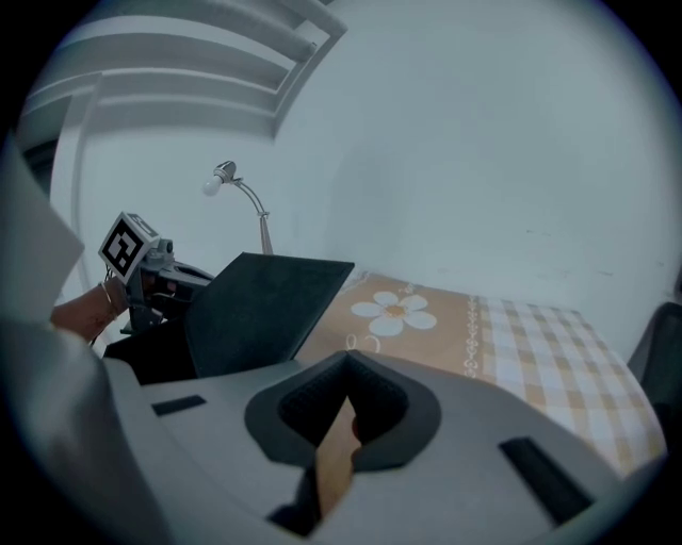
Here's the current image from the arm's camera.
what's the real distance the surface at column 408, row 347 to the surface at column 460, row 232 0.319 m
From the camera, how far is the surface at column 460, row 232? 0.351 m
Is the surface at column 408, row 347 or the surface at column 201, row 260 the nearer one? the surface at column 408, row 347
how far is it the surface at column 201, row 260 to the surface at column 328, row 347 0.703 m
